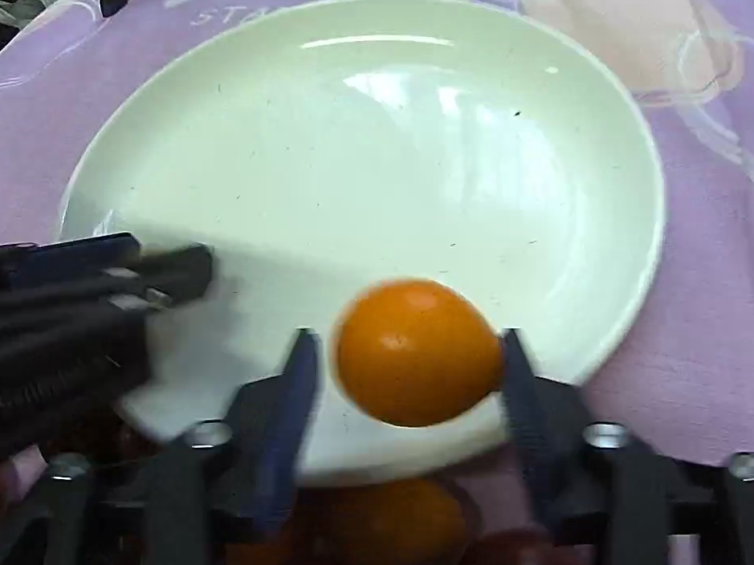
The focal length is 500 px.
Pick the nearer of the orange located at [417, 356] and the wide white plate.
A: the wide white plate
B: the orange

B

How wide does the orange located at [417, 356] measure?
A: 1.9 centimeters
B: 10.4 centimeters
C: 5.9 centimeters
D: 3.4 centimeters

D

